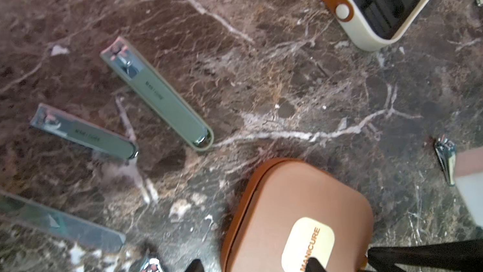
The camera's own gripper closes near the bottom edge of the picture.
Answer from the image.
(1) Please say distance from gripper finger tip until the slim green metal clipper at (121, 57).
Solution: 5.3 inches.
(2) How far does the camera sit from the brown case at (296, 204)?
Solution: 6.2 inches.
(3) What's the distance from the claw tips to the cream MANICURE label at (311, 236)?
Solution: 3.1 inches.
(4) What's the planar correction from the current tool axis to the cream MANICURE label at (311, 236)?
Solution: Right: 1.7 inches and down: 1.6 inches.
